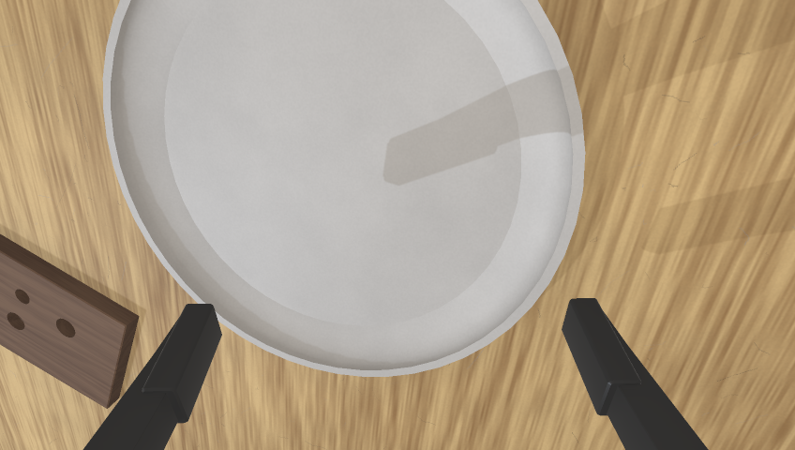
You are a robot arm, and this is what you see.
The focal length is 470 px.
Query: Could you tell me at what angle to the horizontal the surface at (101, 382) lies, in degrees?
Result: 0 deg
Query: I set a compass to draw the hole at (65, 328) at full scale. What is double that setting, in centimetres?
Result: 1.1 cm
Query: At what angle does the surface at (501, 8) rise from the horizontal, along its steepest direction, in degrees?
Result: 27 deg
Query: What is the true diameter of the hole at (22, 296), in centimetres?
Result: 0.8 cm
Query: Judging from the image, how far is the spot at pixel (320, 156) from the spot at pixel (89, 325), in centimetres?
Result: 15.1 cm
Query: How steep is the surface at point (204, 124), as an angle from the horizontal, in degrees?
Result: 0 deg
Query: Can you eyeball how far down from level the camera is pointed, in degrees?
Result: 62 deg
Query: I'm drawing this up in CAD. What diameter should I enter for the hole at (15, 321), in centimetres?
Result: 1.1 cm
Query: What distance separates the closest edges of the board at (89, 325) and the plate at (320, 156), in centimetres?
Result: 4.9 cm
